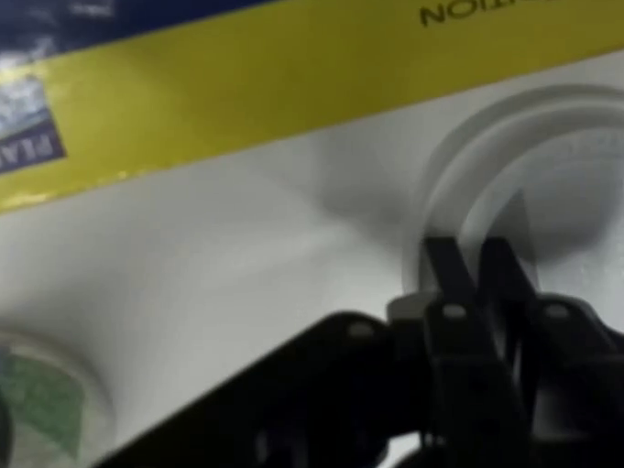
Between point (443,389) and point (520,176), the one more in the foreground is point (443,389).
In this image, the depth of point (45,404) is roughly 152 millimeters.
In camera coordinates, point (129,164) has a depth of 121 millimeters.
The estimated depth of point (181,265) from the camera is 175 millimeters.
Point (181,265) and point (15,233) are 41 millimeters apart.
Taking depth into account, point (443,389) and point (520,176) are 77 millimeters apart.
The distance from the camera to point (329,137) comes out to 168 millimeters.
